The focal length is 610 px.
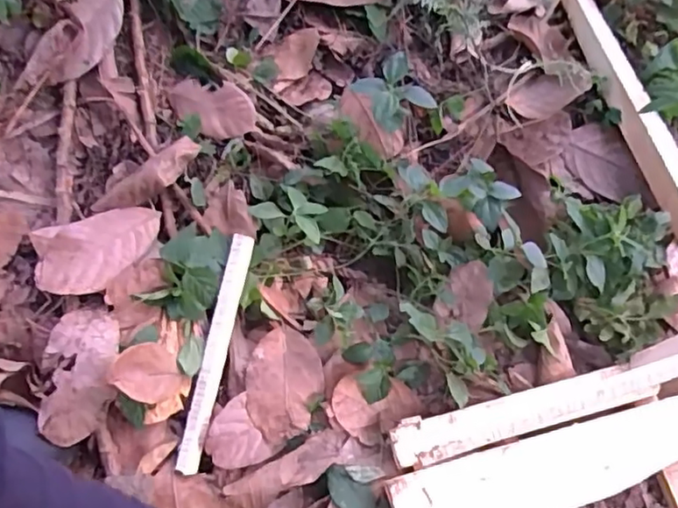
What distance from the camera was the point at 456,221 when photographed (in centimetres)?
64.3

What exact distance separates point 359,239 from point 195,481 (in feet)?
0.964

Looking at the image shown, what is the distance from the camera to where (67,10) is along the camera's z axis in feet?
2.227

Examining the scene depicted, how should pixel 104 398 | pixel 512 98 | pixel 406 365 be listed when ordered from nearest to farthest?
pixel 104 398
pixel 406 365
pixel 512 98

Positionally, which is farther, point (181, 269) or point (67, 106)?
point (67, 106)

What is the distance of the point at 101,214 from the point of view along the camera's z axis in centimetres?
63.4

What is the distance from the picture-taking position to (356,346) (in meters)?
0.628

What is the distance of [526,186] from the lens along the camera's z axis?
663 mm

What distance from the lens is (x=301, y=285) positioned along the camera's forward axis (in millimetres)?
653

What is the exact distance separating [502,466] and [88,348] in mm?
400

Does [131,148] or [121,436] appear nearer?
[121,436]

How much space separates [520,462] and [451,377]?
10.4 cm

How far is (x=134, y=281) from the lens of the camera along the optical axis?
0.607m

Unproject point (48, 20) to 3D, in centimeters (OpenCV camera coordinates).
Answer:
(-32.3, -25.9, 68.3)

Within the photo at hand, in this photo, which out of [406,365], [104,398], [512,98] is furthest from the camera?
[512,98]

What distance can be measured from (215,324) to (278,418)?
0.111 metres

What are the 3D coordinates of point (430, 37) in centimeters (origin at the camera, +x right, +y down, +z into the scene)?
(10.8, -25.5, 72.3)

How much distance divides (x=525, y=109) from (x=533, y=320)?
0.252 meters

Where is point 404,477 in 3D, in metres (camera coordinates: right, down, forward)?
(0.060, 0.207, 0.568)

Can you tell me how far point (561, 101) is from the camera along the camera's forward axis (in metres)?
0.694

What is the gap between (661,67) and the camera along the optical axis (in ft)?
2.252

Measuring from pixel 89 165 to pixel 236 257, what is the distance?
0.195m

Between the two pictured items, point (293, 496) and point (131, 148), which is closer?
point (293, 496)
